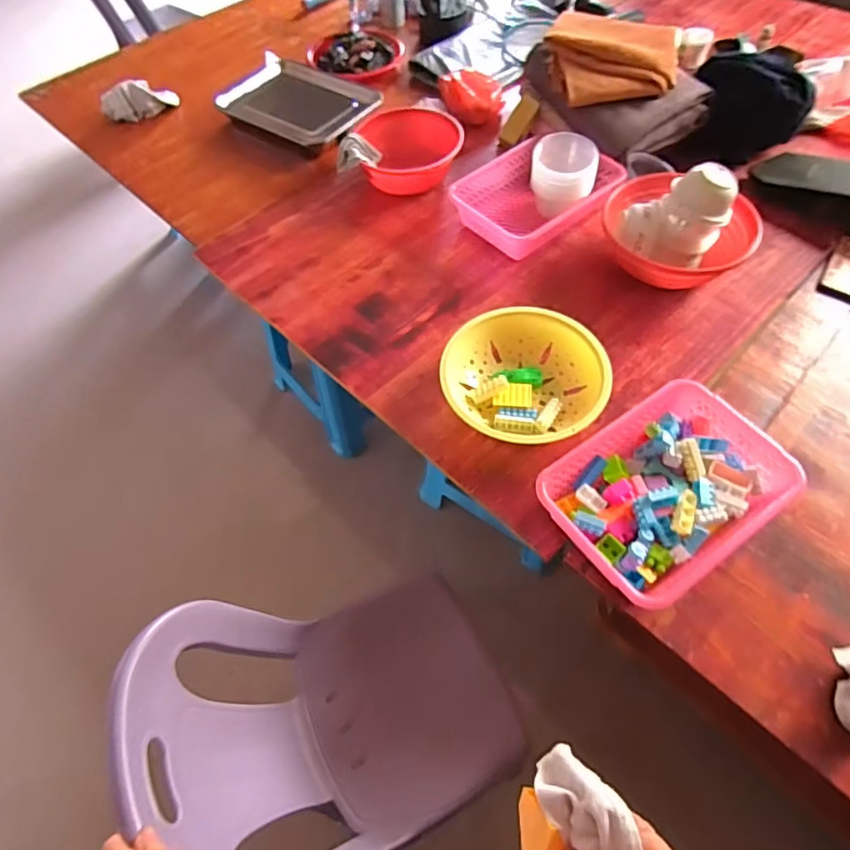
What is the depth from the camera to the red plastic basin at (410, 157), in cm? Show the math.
Edge pixels: (354, 130), (464, 130)
Physical size parallel to the image plane ≈ 23.5 cm
Apparent size = 464 - 354 = 110 px
Focal length ≈ 560 px
Distance = focal length · physical size / apparent size = 560 · 23.5 / 110 = 119.6 cm
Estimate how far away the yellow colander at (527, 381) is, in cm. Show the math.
Edge pixels: (439, 375), (613, 375)
Physical size parallel to the image plane ≈ 27.4 cm
Apparent size = 613 - 439 = 174 px
Distance = focal length · physical size / apparent size = 560 · 27.4 / 174 = 88.2 cm
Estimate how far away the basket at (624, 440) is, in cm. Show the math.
Edge pixels: (585, 557), (746, 419)
Physical size parallel to the image plane ≈ 28.9 cm
Apparent size = √((746 - 585)² + (557 - 419)²) = 212 px
Distance = focal length · physical size / apparent size = 560 · 28.9 / 212 = 76.3 cm
